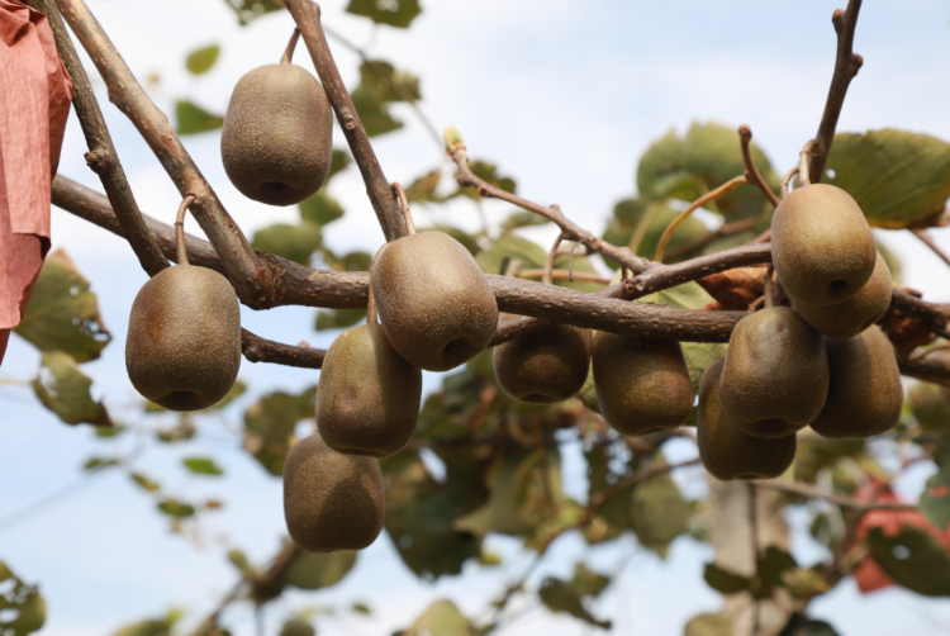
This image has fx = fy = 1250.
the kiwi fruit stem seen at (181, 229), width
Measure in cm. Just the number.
0.3
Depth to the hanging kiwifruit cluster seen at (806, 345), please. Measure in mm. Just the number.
509
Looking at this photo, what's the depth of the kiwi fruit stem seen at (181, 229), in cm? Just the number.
47.8
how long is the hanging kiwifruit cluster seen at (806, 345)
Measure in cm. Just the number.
11.9
